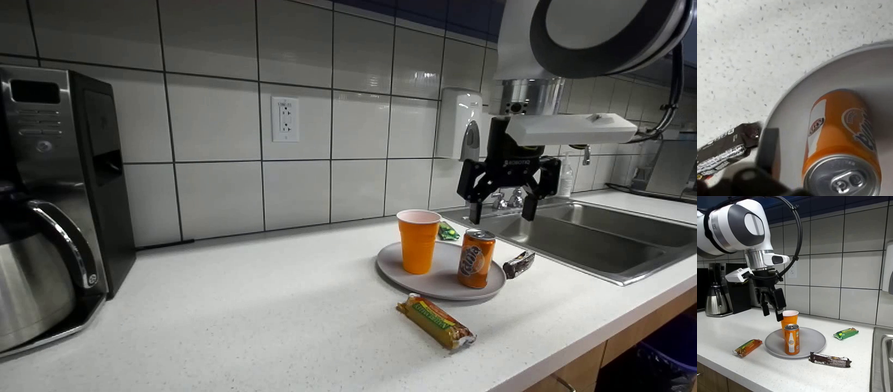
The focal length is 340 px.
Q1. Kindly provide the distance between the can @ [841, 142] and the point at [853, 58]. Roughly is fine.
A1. That's roughly 93 mm.

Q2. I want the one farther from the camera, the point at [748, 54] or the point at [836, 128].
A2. The point at [748, 54].

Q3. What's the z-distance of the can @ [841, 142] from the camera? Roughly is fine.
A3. Somewhere near 235 mm.

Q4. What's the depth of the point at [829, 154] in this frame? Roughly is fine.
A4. Its depth is about 228 mm.

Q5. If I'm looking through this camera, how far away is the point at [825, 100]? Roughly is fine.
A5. Estimated at 301 mm.

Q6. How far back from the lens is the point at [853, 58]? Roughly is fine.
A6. 298 mm, roughly.

